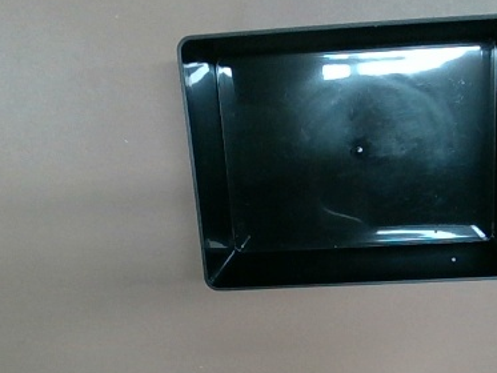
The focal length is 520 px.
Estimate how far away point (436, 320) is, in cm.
62.2
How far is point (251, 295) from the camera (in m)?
0.626
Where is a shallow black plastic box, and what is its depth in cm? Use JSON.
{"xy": [363, 152], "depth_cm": 57.5}
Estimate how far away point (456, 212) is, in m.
0.588
